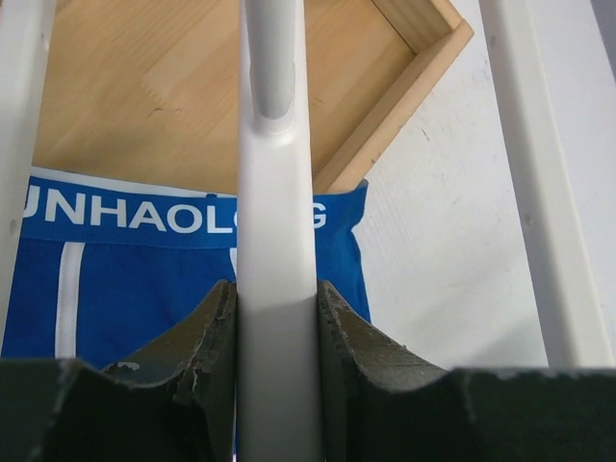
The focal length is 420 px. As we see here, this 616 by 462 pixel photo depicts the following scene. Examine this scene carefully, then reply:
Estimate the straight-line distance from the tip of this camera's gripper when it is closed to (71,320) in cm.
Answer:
17.8

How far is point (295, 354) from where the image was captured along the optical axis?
4.60 inches

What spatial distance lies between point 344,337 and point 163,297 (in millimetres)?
216

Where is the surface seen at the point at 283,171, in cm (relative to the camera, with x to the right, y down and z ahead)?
(-0.8, -1.8, 13.1)

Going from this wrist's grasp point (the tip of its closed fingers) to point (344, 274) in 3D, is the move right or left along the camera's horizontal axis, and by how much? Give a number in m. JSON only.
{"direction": "right", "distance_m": 0.039}

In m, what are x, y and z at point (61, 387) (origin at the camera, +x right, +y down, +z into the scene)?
(-0.020, 0.013, 0.032)

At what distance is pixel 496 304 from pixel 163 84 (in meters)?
0.362

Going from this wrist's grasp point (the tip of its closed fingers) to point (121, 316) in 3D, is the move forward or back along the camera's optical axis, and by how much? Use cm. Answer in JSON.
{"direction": "forward", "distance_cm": 11.9}

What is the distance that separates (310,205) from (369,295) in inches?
9.71

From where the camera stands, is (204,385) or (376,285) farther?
(376,285)

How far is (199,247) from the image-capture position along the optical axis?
291 mm

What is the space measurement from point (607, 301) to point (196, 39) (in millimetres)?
517

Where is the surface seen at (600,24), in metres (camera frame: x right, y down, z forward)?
(0.362, -0.257, 0.549)

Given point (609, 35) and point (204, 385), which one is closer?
point (204, 385)

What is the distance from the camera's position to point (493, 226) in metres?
0.429

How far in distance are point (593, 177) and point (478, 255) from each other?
0.670 feet

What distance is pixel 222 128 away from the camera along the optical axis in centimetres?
31.0

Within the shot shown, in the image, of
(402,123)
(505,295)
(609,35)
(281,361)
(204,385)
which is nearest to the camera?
(204,385)

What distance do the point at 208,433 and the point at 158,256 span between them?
0.755 feet

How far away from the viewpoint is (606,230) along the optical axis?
0.509 metres

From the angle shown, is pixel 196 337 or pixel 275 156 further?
pixel 275 156

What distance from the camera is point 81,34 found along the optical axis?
0.274 meters

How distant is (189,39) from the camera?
0.305 m

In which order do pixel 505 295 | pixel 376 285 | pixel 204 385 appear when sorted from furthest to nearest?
pixel 505 295 > pixel 376 285 > pixel 204 385

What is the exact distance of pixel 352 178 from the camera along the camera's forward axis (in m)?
0.293

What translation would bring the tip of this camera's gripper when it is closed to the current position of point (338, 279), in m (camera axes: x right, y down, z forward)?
(0.034, 0.016, 0.199)

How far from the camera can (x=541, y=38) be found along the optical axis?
48.7 centimetres
